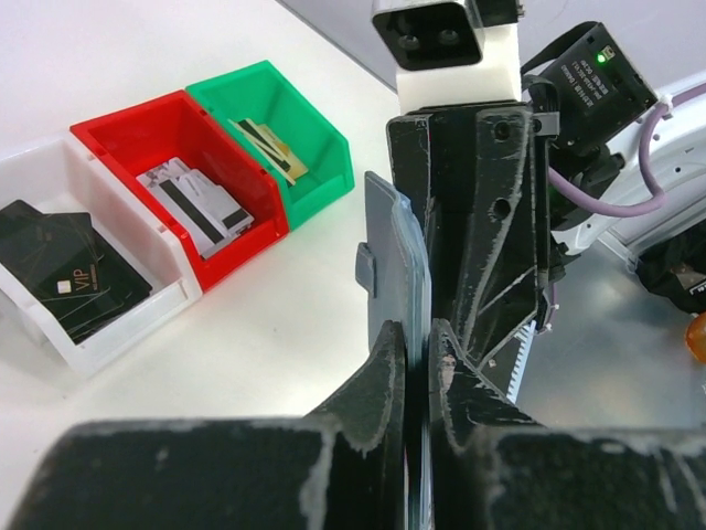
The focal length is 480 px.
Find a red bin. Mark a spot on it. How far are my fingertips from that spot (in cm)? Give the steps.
Where the fingertips would meet: at (419, 326), depth ≈ 14.9 cm
Red bin: at (232, 260), depth ≈ 47.8 cm
Forward = object depth - fingertip depth = 47.8 - 14.9 = 32.9 cm
Right of the fingertips ≈ -19.2 cm
Down from the fingertips ≈ -2.5 cm
Straight-line distance = sqrt(forward^2 + right^2 + down^2) = sqrt(32.9^2 + (-19.2)^2 + (-2.5)^2) = 38.2 cm
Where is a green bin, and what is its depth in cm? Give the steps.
Position in the image: (323, 182)
Opposite edges: (234, 71), (332, 203)
Span in the image = sqrt((332 - 234)^2 + (203 - 71)^2) = 164 px
Real span ≈ 18.5 cm
Distance from the camera = focal length * real span / span in the image = 480 * 18.5 / 164 = 54.1 cm
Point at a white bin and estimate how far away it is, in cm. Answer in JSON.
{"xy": [116, 331], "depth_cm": 39.4}
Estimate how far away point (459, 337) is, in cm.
18.7
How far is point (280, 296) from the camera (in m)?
0.527
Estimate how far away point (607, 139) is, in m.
0.277
